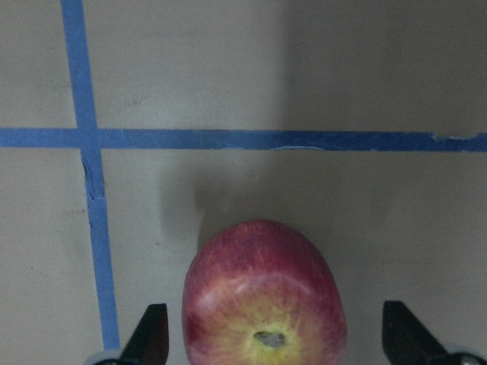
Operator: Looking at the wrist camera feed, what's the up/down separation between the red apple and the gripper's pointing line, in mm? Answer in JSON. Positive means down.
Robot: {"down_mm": -14}
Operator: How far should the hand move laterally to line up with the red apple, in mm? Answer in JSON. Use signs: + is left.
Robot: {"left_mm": 6}
